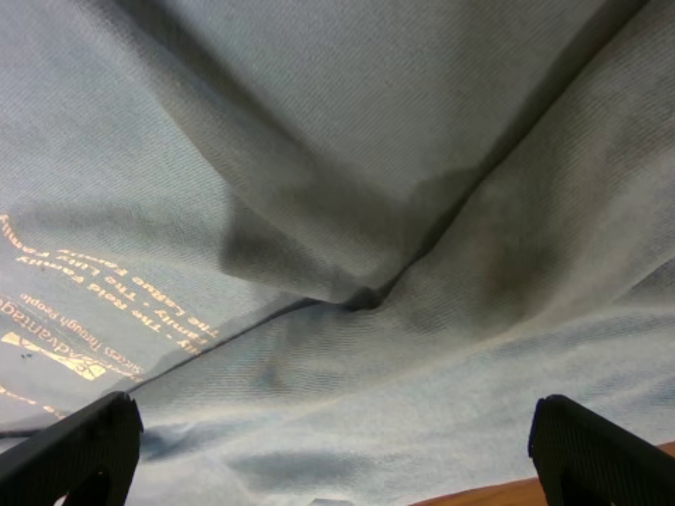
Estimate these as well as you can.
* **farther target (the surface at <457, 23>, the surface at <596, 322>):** surface at <596, 322>
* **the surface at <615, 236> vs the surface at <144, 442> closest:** surface at <615, 236>
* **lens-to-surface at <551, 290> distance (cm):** 10
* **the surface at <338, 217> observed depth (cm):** 12
